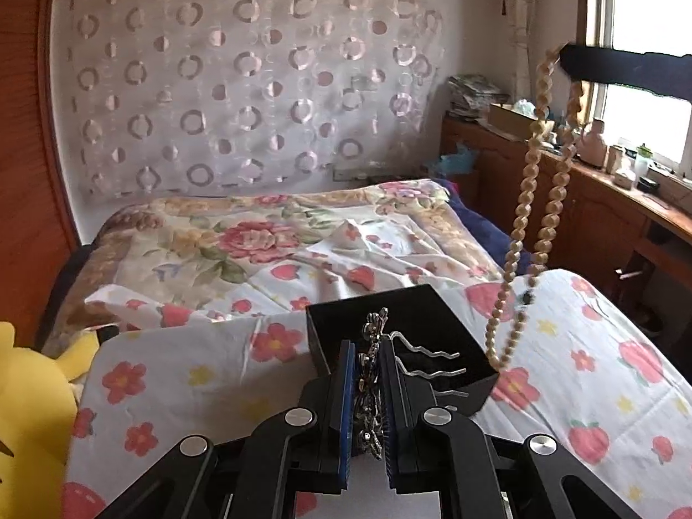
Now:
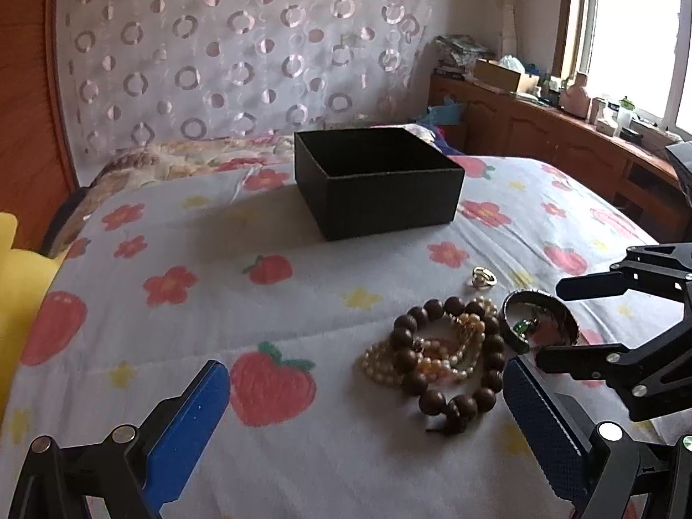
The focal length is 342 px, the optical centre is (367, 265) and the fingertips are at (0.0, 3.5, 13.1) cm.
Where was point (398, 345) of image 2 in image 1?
out of view
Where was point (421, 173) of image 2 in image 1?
[450, 378]
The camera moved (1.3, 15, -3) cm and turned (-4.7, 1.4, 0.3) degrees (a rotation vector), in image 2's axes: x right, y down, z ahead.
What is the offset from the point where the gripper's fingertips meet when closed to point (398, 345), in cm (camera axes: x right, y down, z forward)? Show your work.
Match in image 1: out of view, so can't triangulate
Depth by eye ≈ 18.4 cm
Right of the camera = (x - centre x) * depth / focal length = (398 - 367) * 18.4 / 342 = 1.7 cm
Down from the camera = (y - centre y) * depth / focal length = (345 - 265) * 18.4 / 342 = 4.3 cm
From the fingertips = (right, down, depth) - fingertips = (1.7, 4.3, 18.4) - (0.0, 3.5, 13.1) = (1.7, 0.8, 5.3) cm
Would the fingertips close on that exact spot? no
